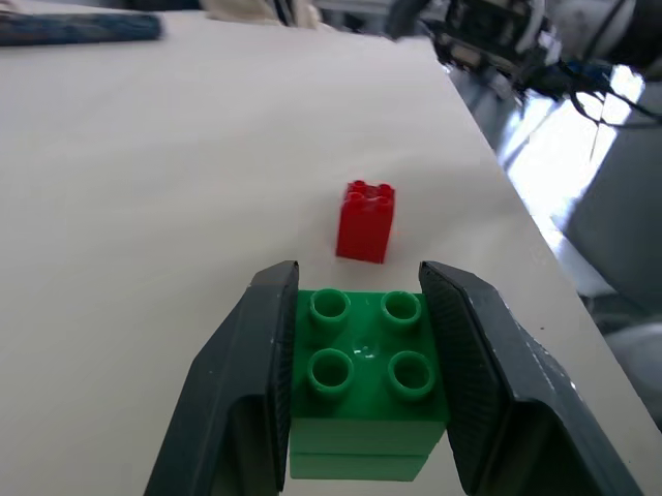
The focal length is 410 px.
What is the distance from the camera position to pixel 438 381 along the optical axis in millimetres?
77

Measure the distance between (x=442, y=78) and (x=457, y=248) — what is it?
0.385 meters

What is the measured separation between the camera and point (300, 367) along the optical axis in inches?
3.15

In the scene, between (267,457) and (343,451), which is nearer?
(267,457)

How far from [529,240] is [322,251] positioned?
0.150 m

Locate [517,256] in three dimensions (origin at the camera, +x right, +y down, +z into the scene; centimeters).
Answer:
(12.6, 0.5, 27.4)

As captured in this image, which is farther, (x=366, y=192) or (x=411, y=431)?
(x=366, y=192)

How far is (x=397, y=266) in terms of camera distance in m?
0.257

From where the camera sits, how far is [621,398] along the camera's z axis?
196mm

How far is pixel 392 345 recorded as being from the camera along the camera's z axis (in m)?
0.084

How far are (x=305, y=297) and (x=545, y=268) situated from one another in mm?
230

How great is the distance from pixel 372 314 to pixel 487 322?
0.092 feet

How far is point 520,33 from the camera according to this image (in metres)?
0.256

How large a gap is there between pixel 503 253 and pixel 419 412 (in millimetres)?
227

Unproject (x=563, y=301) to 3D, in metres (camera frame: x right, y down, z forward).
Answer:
(0.141, 0.031, 0.245)

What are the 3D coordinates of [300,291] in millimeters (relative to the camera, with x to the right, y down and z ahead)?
(-7, 10, 92)

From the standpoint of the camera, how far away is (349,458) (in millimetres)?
88

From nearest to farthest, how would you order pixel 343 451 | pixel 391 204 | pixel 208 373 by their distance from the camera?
pixel 208 373
pixel 343 451
pixel 391 204

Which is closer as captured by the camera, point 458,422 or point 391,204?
point 458,422

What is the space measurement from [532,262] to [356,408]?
23.5 cm

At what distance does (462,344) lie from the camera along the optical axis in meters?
0.070

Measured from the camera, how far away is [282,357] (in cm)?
6.6

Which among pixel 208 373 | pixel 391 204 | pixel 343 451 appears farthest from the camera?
pixel 391 204
